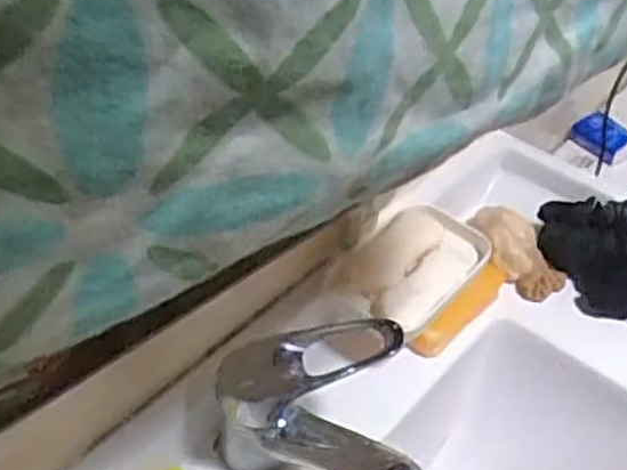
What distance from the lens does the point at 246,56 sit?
13.0cm

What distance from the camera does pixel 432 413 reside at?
65.7 cm

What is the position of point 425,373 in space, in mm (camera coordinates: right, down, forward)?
(95, 118, 658)

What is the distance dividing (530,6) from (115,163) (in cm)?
12.1

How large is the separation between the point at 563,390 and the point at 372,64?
21.92 inches

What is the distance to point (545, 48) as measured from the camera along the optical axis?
0.706 ft

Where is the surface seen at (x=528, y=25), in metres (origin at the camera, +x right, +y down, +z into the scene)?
(0.055, -0.054, 0.203)

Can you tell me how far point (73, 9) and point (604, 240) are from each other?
0.617 meters

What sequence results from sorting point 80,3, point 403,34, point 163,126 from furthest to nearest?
point 403,34 → point 163,126 → point 80,3

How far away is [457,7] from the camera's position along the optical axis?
168mm

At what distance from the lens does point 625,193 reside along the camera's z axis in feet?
3.245

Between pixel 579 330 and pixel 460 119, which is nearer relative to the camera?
pixel 460 119

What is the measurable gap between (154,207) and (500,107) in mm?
106

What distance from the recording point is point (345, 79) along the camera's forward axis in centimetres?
14.7

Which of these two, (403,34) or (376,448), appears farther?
(376,448)

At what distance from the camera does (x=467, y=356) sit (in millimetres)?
655

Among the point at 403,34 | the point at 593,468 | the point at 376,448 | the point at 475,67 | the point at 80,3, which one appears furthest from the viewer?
the point at 593,468

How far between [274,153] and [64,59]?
0.046 meters

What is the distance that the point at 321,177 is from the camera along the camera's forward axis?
16.3 cm

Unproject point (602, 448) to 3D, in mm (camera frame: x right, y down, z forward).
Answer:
(242, 179, 635)

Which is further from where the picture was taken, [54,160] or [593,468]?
[593,468]

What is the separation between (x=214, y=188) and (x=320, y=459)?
361 millimetres

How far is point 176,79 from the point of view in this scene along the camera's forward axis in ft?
0.412
